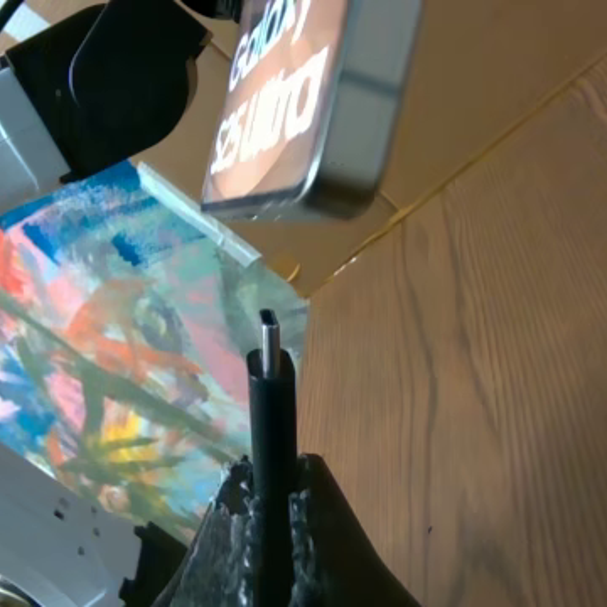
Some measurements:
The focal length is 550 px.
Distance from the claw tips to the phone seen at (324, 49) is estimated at 7.2 cm.
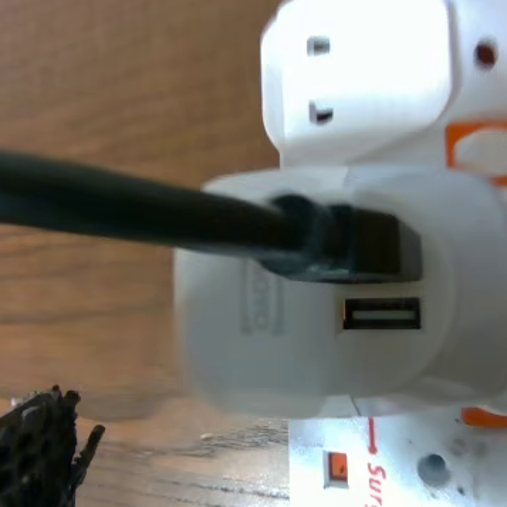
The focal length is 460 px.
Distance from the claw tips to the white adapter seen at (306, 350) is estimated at 2.1 cm.
